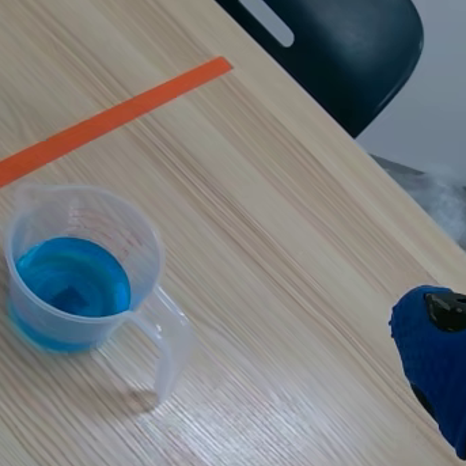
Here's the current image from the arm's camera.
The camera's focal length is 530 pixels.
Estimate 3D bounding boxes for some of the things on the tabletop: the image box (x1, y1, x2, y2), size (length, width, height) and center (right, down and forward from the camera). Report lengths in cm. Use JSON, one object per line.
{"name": "clear plastic measuring cup", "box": [5, 183, 194, 402], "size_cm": [18.7, 9.7, 8.4], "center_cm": [-10.0, 3.2, 35.2]}

